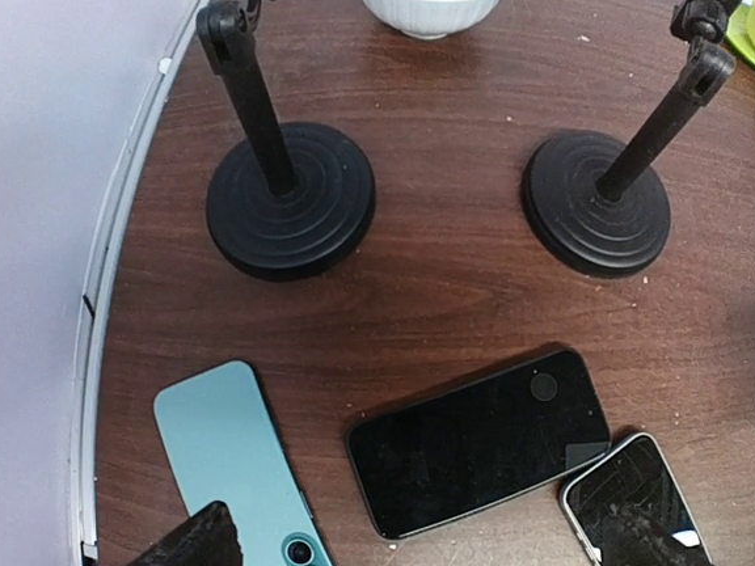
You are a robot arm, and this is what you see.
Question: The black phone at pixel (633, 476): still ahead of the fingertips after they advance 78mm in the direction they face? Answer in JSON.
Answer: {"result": true}

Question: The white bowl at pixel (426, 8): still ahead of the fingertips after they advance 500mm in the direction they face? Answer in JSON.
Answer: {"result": false}

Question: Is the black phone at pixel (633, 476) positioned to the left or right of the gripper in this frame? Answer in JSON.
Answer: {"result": "right"}

